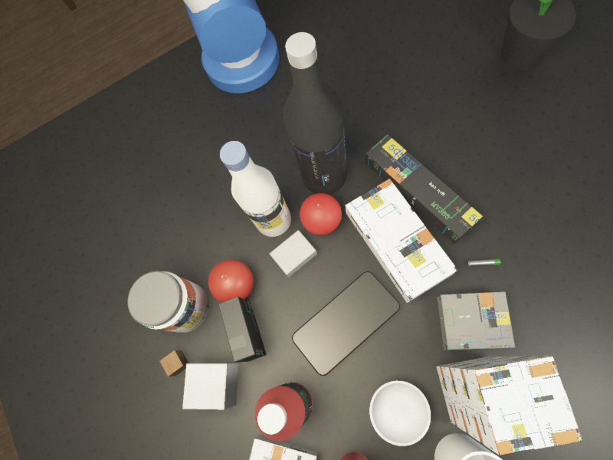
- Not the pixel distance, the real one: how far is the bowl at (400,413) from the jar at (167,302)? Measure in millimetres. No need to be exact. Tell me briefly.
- About 352 mm apart.
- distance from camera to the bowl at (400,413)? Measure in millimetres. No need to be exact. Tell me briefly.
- Looks like 562 mm.
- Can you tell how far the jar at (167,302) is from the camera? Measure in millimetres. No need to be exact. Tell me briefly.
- Somewhere near 539 mm.
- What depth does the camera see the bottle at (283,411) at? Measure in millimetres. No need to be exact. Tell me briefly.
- Close to 445 mm.
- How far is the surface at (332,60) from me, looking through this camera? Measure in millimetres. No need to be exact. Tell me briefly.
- Depth: 756 mm.
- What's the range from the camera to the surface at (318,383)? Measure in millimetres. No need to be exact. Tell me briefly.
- 590 mm or so.
